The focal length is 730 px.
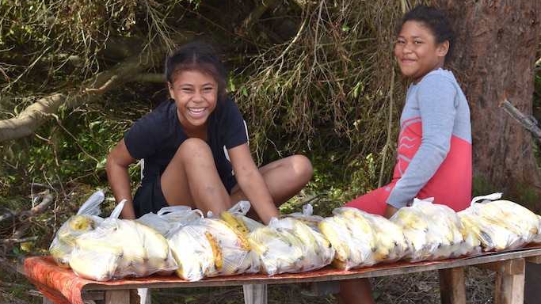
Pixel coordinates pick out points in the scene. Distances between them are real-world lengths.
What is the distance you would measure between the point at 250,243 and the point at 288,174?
833mm

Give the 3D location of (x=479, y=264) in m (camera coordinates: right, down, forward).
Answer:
(0.75, 0.41, 2.62)

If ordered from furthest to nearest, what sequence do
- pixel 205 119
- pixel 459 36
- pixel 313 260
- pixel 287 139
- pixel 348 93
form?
pixel 287 139 → pixel 348 93 → pixel 459 36 → pixel 205 119 → pixel 313 260

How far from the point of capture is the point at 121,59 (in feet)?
18.3

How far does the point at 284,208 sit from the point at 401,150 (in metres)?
2.36

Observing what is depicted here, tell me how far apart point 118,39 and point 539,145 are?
3.20 meters

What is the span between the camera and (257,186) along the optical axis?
274 cm

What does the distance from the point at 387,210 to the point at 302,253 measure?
704mm

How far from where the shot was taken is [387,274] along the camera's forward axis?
2.25 meters

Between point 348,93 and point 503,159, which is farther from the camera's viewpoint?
point 348,93

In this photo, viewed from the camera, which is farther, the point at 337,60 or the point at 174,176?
the point at 337,60

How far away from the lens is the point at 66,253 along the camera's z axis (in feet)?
7.14

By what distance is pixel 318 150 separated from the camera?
5990 mm

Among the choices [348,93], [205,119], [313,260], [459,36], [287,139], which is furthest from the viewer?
[287,139]

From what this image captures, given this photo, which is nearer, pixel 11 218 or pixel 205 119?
pixel 205 119

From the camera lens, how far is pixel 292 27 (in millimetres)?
5559

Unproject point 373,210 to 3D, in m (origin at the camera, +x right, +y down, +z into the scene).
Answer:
(0.41, 0.23, 2.86)

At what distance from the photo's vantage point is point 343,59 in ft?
12.6

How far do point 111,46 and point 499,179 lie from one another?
2931 mm

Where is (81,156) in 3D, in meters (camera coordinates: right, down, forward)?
(-1.48, 0.03, 5.68)

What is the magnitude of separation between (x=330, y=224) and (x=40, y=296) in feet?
5.62

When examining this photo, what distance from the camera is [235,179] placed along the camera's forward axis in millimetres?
3058

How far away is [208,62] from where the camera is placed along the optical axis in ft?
9.01
